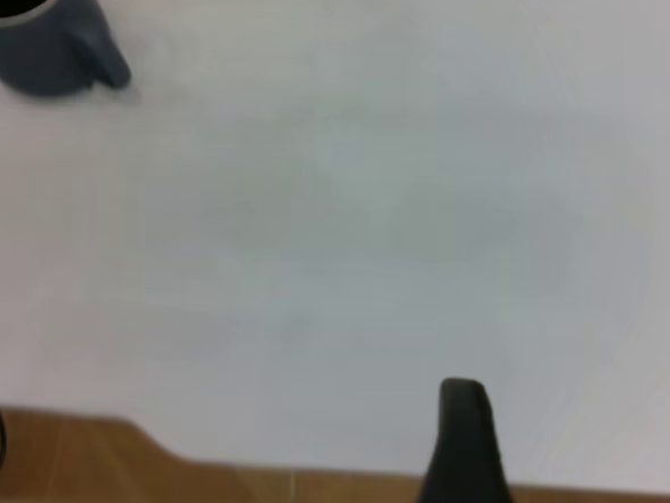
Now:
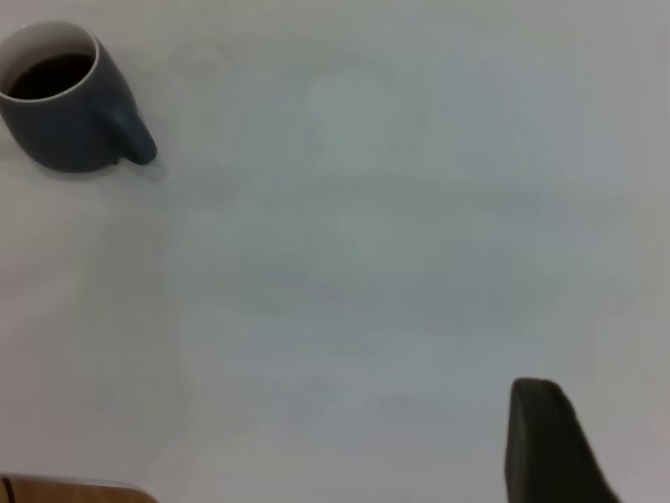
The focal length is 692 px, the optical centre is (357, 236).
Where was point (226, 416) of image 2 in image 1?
[209, 347]
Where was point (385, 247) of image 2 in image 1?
[368, 179]
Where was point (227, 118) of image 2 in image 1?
[205, 42]
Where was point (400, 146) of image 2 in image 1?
[384, 74]
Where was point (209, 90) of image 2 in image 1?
[185, 12]
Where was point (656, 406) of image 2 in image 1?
[632, 336]
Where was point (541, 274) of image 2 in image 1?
[524, 207]
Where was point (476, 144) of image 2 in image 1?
[462, 73]
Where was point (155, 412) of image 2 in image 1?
[138, 342]
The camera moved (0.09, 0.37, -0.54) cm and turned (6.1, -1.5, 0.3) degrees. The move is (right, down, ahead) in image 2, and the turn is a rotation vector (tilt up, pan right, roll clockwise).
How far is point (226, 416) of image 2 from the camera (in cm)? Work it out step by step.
In image 1: (209, 347)
Lens distortion: small
Without the rotation = (209, 347) rotated by (-6.1, 1.5, -0.3) degrees = (225, 424)
Shift in y = 424 - 416 = 8 px, too small to triangulate
Depth by eye ≈ 45.6 cm
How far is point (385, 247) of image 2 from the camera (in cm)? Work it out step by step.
In image 1: (368, 179)
Lens distortion: small
Without the rotation = (368, 179) rotated by (-6.1, 1.5, -0.3) degrees = (386, 253)
Shift in y = 253 - 247 = 6 px, too small to triangulate
Depth by eye ≈ 51.7 cm
